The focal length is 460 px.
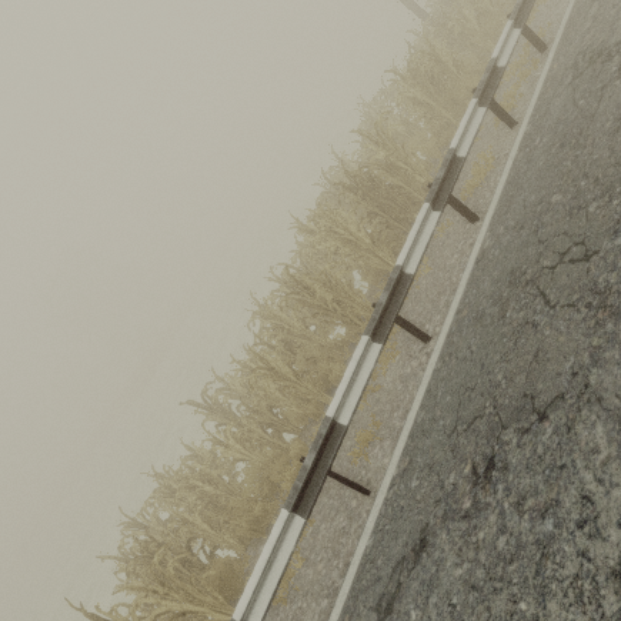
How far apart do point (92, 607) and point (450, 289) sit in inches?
735

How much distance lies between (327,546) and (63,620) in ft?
71.4

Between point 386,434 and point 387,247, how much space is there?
11.4 feet

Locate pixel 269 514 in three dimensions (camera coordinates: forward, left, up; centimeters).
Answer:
(705, 60, -309)

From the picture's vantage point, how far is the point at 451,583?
3345mm

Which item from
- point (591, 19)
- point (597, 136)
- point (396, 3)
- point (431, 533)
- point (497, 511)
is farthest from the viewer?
point (396, 3)

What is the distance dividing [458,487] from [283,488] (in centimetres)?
344

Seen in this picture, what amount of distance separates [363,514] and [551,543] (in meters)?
2.56

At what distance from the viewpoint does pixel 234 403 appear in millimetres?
15563

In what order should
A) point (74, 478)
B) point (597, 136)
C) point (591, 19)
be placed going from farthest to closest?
point (74, 478), point (591, 19), point (597, 136)

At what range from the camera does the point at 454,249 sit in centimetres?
666

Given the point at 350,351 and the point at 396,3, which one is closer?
the point at 350,351

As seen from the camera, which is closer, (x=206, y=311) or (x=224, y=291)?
(x=224, y=291)

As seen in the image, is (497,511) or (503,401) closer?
(497,511)

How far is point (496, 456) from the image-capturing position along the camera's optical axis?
3.60 metres

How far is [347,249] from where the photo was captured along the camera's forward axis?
7.75m

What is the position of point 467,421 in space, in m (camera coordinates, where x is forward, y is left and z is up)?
(4.13, -1.46, -1.02)

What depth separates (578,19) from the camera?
6816mm

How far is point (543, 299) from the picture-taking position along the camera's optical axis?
4.09m
